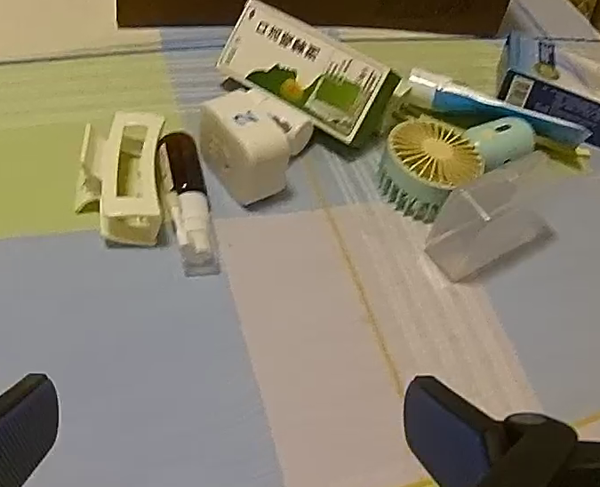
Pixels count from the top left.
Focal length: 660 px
Q1. Out of point 572,96 and point 264,372, which is closer in?
A1. Point 264,372.

Q2. Out of point 79,483 and point 149,38, which is closer in?
A2. Point 79,483.

Q3. Out of point 84,449 and point 593,403, which is closer in?
A3. Point 84,449.

Q4. camera to point 357,445 distance pls
A4. About 308 millimeters.

Q5. Point 593,403 to point 84,449, how far?
A5. About 271 millimeters.

Q6. I want to know how far point 357,445 is from point 79,483.
A6. About 131 millimeters.

